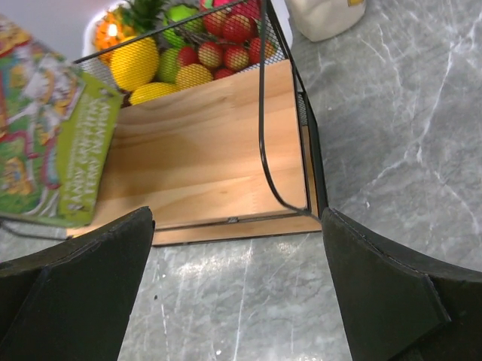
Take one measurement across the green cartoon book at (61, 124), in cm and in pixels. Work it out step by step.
Real span ≈ 15.4 cm
Edge pixels: (61, 55), (61, 226)
Apparent span = 226 − 55 = 171 px
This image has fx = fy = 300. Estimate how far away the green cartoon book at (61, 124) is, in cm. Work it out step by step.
Distance = focal length × real span / apparent span = 300 × 15.4 / 171 = 27.0 cm
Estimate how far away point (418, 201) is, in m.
0.370
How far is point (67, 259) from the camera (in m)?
0.082
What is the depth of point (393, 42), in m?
0.433
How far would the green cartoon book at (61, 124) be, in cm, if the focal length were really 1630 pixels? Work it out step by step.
Distance = focal length × real span / apparent span = 1630 × 15.4 / 171 = 146.8 cm
